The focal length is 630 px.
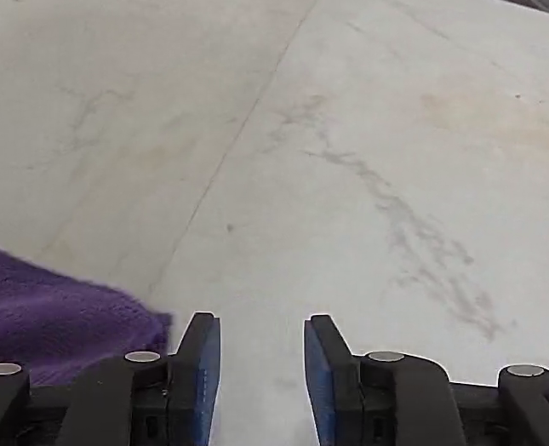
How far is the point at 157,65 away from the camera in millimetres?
318

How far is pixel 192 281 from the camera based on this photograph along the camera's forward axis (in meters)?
0.234

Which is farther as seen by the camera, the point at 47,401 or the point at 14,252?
the point at 14,252

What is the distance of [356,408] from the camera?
0.096 metres

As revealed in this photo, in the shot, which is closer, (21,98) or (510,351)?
(510,351)

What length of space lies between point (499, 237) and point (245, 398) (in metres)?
0.123

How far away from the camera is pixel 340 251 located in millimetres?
246

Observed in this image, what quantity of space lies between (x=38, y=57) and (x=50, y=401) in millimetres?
279

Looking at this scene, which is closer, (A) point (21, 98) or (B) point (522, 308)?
(B) point (522, 308)

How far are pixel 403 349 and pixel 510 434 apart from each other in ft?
0.455

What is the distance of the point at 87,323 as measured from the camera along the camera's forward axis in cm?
21.3

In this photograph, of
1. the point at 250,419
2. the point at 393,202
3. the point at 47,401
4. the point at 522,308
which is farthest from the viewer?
the point at 393,202

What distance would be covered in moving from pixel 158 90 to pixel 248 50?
56 millimetres

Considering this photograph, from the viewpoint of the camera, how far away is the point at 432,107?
0.305m

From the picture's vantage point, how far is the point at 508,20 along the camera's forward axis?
0.364 meters

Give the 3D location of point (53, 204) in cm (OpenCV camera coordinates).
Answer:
(-9.2, -0.7, 25.5)

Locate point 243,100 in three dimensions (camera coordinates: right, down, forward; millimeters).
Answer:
(-15, -59, 302)

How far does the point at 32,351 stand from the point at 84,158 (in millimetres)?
99

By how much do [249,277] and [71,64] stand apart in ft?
0.538

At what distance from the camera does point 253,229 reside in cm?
25.1

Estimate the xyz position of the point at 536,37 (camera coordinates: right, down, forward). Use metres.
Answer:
(0.160, -0.110, 0.352)

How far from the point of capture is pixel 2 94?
0.986ft

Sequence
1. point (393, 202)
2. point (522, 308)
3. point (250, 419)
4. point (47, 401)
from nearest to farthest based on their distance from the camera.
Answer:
1. point (47, 401)
2. point (250, 419)
3. point (522, 308)
4. point (393, 202)
